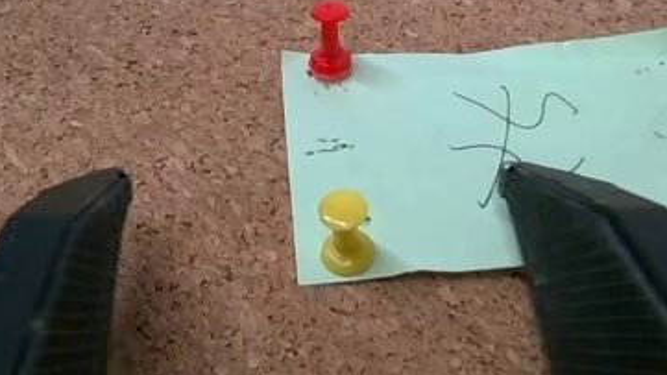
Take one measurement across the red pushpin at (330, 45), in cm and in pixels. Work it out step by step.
Actual size ≈ 1.5 cm
Edge pixels: (330, 0), (330, 80)
Apparent size = 80 - 0 = 80 px
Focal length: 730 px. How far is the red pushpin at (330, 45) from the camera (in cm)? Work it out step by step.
Depth = focal length × actual size / apparent size = 730 × 1.5 / 80 = 13.7 cm
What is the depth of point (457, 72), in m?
0.136
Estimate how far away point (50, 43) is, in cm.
14.5
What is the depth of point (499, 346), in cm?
9.8
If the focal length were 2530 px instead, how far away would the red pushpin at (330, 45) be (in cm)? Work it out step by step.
Depth = focal length × actual size / apparent size = 2530 × 1.5 / 80 = 47.4 cm
